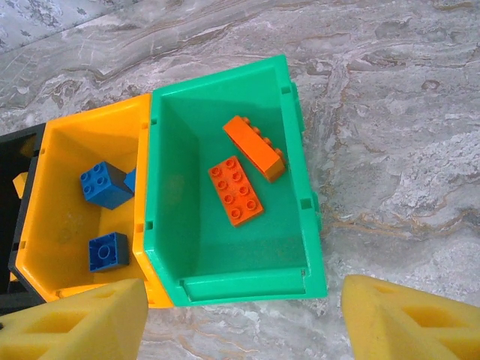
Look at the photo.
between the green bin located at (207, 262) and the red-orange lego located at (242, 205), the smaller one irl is the red-orange lego.
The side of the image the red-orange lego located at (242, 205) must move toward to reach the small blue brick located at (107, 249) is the left.
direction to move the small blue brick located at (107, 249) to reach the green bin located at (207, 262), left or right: right
